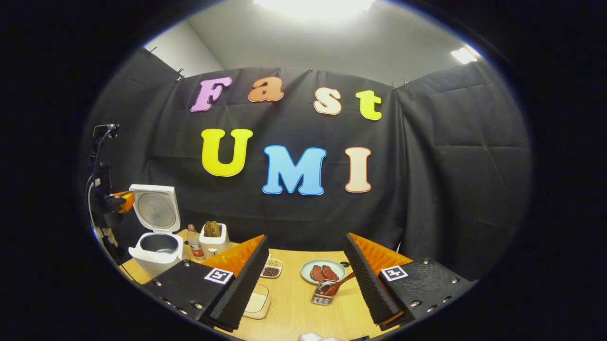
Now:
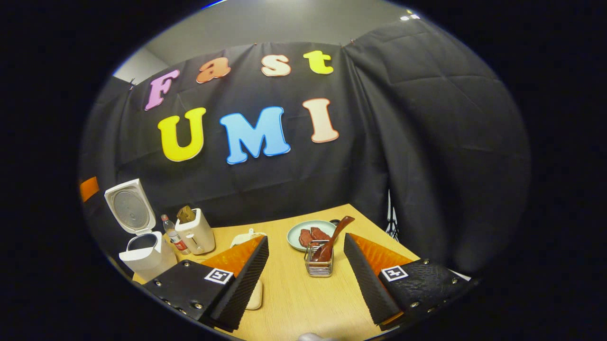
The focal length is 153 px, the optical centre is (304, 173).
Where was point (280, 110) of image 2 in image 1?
[323, 153]
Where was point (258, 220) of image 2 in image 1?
[276, 247]
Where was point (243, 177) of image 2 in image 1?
[273, 207]
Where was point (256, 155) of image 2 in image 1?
[290, 191]
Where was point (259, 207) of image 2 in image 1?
[280, 236]
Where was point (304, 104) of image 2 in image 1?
[347, 151]
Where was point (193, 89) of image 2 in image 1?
[243, 106]
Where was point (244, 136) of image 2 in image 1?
[284, 170]
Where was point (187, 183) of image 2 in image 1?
[217, 197]
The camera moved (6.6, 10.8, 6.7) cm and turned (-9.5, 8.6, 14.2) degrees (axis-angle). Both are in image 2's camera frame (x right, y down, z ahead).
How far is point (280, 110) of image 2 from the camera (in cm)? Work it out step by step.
Same point in image 1: (323, 153)
Lens distortion: too large to triangulate
Depth by eye ≈ 76.6 cm
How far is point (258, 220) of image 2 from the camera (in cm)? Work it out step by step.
Same point in image 1: (276, 247)
Lens distortion: too large to triangulate
Depth by eye ≈ 78.7 cm
